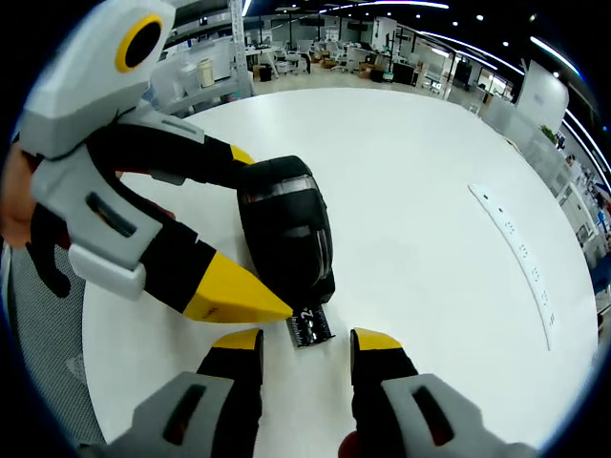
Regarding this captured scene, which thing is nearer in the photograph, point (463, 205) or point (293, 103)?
point (463, 205)

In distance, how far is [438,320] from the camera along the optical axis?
0.133 metres

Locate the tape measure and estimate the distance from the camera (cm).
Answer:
[284,230], 9.3 cm

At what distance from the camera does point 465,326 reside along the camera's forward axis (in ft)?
0.415

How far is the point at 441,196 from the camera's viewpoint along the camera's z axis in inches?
8.41

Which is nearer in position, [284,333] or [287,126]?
[284,333]

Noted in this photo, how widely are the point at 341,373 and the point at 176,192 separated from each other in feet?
0.886

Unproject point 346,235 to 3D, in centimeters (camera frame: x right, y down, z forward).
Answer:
(3.3, 0.0, 18.1)

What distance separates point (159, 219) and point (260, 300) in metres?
0.051

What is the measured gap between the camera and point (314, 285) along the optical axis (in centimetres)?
11.6

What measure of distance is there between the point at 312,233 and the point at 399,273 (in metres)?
0.105

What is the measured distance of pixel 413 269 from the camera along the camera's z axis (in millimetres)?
160

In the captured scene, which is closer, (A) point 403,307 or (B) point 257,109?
(A) point 403,307

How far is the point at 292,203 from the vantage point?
9.3 centimetres

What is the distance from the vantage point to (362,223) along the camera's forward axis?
0.188m

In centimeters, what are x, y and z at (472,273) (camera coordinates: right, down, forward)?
(16.6, 3.9, 15.5)

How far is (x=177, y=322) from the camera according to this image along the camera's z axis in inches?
5.21

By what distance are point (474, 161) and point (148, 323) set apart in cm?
54.2
